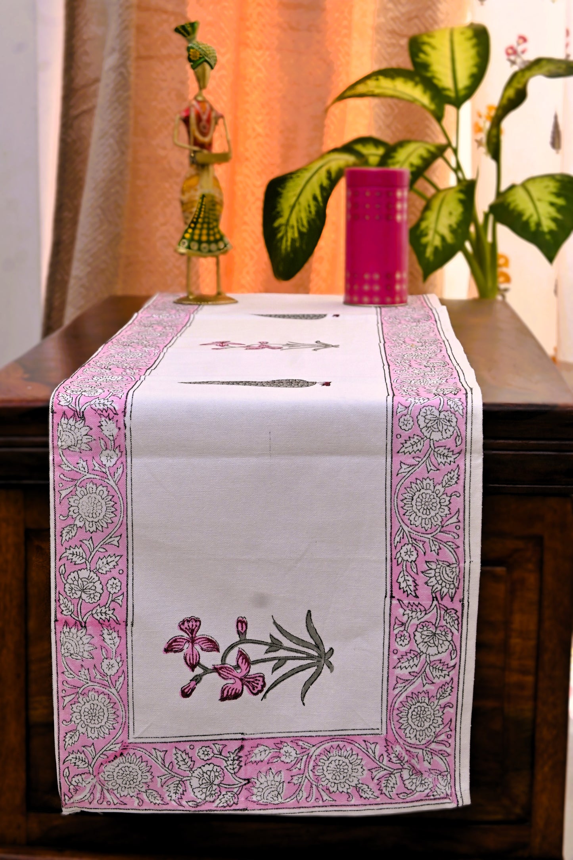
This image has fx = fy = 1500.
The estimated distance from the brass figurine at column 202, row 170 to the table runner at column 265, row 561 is 2 feet.
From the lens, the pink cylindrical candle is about 6 feet away.
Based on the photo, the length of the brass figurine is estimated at 1 foot.
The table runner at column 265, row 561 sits 4 feet from the camera.
